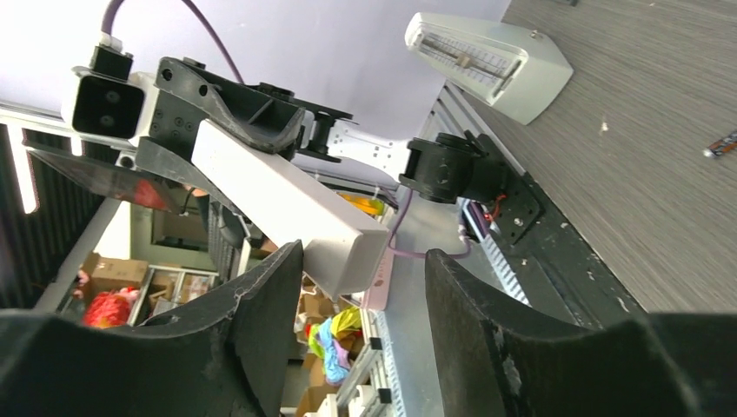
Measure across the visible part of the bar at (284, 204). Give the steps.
Physical size ≈ 3.4 cm
Edge pixels: (265, 234), (305, 173)
Size in the image = √((305 − 265)² + (234 − 173)²) = 73 px
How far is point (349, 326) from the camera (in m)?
2.813
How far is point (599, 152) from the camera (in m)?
0.409
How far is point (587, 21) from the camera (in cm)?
45.9
